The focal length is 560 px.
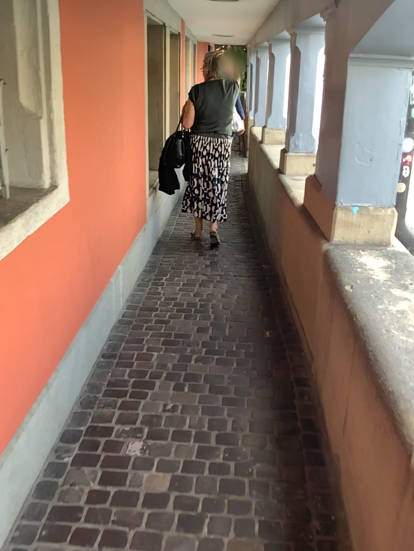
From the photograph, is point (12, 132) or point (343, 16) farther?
point (343, 16)

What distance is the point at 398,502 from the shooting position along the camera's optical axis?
1.31 m

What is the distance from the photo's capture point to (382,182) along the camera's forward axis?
2660 millimetres

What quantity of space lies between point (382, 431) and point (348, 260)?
1.07 metres

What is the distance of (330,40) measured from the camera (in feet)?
8.20

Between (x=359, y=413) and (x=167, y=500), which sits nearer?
(x=359, y=413)

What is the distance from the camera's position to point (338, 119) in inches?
99.3

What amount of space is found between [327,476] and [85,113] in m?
1.91

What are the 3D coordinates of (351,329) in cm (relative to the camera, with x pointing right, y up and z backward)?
(52, -19, -201)

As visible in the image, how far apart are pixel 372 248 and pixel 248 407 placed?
3.11ft

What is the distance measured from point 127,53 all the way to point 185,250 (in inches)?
76.0

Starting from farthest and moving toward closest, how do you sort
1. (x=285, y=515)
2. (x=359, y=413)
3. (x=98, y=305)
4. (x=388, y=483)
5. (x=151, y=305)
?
(x=151, y=305) > (x=98, y=305) > (x=285, y=515) > (x=359, y=413) > (x=388, y=483)

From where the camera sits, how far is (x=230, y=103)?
467 cm

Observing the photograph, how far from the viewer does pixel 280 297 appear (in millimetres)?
3778

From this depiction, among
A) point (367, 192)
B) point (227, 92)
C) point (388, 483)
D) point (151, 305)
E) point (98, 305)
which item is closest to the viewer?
point (388, 483)

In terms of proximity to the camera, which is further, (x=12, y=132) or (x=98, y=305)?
(x=98, y=305)

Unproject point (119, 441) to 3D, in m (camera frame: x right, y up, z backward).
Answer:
(-0.35, -0.68, -2.30)

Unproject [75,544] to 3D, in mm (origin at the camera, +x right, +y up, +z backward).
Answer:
(-419, -855, -1806)

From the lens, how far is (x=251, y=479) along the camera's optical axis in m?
2.12

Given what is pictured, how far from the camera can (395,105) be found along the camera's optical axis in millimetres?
2532

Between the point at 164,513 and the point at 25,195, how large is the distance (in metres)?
1.20

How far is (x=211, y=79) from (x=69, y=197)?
265 centimetres

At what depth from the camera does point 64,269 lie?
235cm
